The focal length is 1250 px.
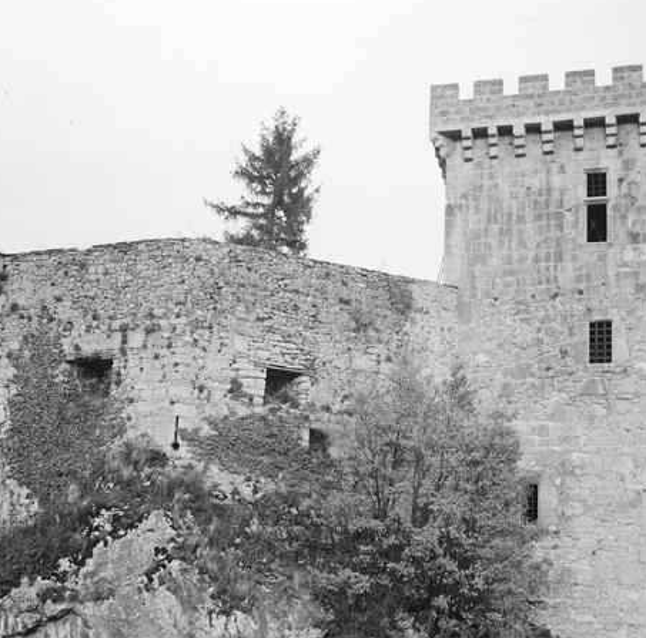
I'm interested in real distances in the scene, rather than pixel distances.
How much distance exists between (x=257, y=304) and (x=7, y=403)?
415 cm

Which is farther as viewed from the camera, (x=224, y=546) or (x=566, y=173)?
(x=566, y=173)

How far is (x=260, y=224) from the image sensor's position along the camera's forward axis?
2999cm

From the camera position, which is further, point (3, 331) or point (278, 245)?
point (278, 245)

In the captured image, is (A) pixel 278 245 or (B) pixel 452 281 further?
(A) pixel 278 245

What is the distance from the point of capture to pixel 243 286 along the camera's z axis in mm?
19413

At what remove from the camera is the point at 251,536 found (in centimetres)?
1770

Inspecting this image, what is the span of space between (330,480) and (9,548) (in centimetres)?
476

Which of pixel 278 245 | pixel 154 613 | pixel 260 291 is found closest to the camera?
pixel 154 613

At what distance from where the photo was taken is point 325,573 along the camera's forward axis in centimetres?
1758

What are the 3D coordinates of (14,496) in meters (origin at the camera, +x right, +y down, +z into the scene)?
(-4.62, 2.66, 18.51)

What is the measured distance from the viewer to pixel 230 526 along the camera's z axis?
1763 centimetres

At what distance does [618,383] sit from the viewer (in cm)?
2043

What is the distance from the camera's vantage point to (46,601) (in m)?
16.4

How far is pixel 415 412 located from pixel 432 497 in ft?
4.43

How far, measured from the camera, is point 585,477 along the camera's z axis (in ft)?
66.4

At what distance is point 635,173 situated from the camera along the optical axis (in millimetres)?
21166

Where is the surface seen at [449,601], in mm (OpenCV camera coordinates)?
(1795, 4000, 17524)

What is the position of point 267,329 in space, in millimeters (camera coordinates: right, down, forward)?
(-867, 167, 19414)

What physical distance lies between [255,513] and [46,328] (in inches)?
178

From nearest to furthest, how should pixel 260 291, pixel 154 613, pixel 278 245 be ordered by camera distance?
pixel 154 613, pixel 260 291, pixel 278 245

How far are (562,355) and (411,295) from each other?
271 cm

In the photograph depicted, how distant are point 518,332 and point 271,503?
5556 millimetres
